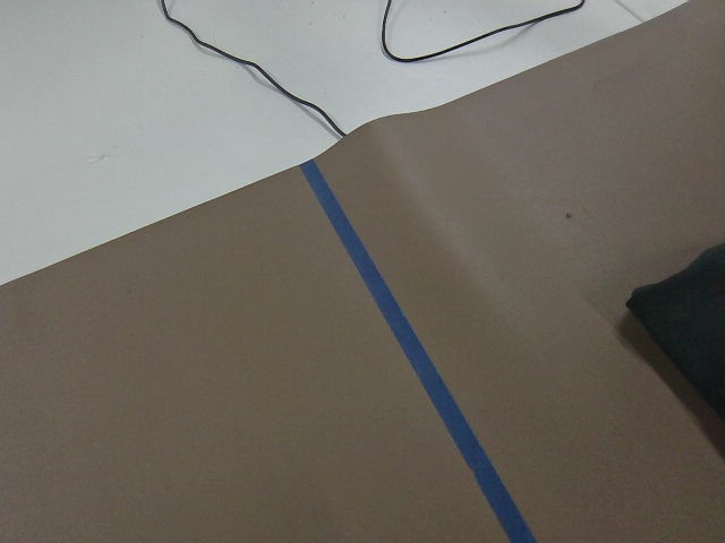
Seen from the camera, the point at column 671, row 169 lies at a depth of 324 millimetres.
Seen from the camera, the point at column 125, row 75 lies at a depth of 570 millimetres.
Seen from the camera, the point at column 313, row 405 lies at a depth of 268 millimetres.
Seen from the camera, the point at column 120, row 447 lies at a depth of 265 millimetres.
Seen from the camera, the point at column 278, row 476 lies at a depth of 252 millimetres.
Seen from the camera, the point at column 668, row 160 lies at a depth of 328 millimetres.
